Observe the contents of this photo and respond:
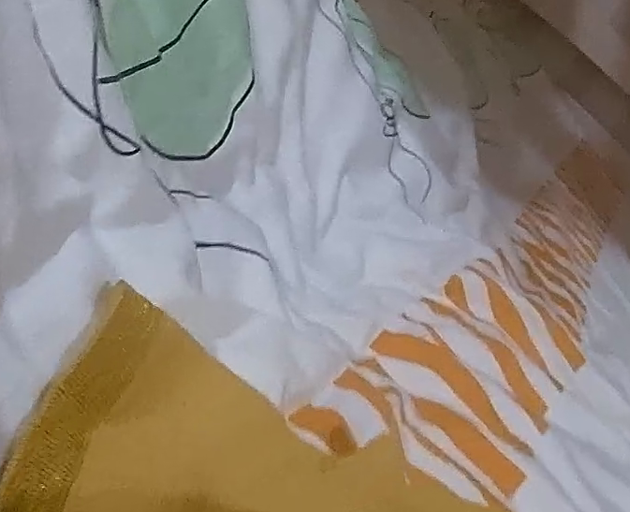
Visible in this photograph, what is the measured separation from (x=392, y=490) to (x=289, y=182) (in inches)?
6.81

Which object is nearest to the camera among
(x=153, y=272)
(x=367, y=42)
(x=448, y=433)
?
(x=153, y=272)

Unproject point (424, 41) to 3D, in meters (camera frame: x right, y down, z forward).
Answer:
(0.102, -0.196, 0.608)

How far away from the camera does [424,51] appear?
59.6cm

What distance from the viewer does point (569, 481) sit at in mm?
314

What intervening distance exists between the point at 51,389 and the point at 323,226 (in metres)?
0.220

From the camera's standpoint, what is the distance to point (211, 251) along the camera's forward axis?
0.809 ft

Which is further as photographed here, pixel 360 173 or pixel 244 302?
pixel 360 173

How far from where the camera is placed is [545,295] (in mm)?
498

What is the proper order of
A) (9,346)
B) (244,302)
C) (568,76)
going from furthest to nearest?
(568,76), (244,302), (9,346)

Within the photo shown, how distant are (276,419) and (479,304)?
222 millimetres

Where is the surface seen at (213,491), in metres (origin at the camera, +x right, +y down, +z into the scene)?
(-0.024, 0.057, 0.160)

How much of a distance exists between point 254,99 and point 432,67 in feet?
1.042

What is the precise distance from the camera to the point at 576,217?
2.439ft

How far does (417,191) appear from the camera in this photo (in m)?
0.426

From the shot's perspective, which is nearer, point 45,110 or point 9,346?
point 9,346

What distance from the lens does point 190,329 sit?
198mm

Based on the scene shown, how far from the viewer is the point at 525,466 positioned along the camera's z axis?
298 mm

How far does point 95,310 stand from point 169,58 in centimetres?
12.0

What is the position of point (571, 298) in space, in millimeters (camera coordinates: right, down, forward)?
(212, 27, 549)

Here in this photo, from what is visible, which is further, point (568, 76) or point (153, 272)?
point (568, 76)

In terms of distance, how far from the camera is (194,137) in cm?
26.7

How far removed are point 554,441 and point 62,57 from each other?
28.6 centimetres
